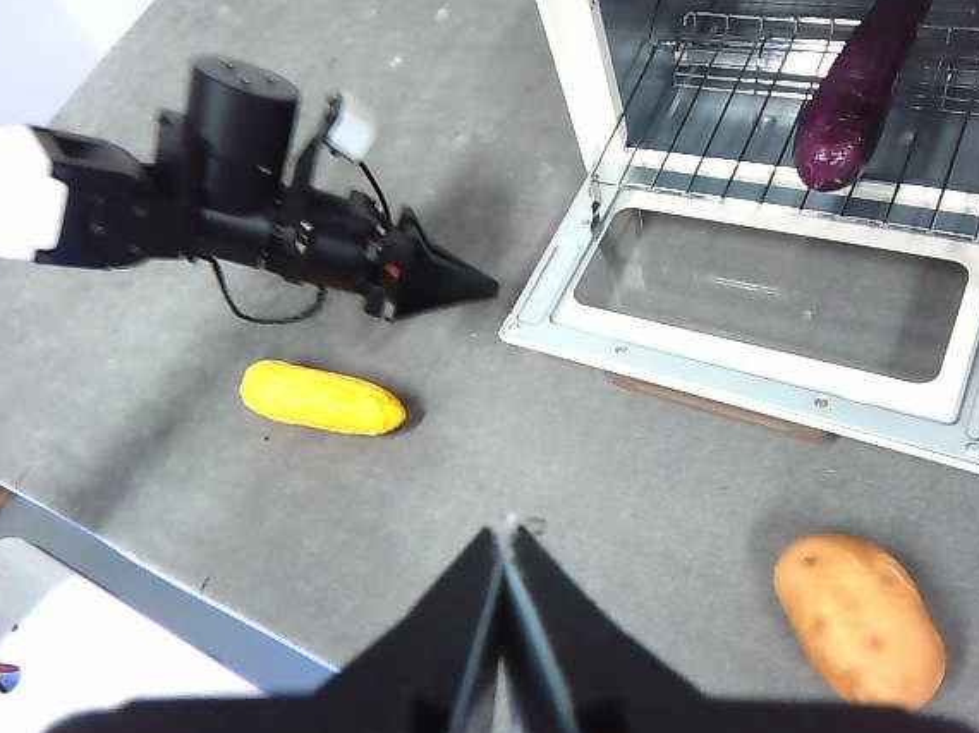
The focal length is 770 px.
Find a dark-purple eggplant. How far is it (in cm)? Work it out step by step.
Pixel: (863, 84)
Edge pixels: (829, 71), (890, 97)
Size in the image = √((890 − 829)² + (97 − 71)²) = 66 px
True size ≈ 3.7 cm
Depth = focal length × true size ÷ size in the image = 770 × 3.7 ÷ 66 = 43.2 cm
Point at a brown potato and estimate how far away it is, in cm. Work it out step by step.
Pixel: (857, 618)
Edge pixels: (802, 651), (920, 592)
Size in the image = √((920 − 802)² + (651 − 592)²) = 132 px
True size ≈ 6.2 cm
Depth = focal length × true size ÷ size in the image = 770 × 6.2 ÷ 132 = 36.2 cm
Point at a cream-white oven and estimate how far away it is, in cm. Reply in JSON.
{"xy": [562, 55], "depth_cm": 48.3}
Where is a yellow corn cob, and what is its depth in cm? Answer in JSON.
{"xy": [323, 399], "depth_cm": 53.4}
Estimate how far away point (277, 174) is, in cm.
43.8
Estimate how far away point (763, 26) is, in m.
0.571
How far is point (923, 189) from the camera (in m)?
0.469
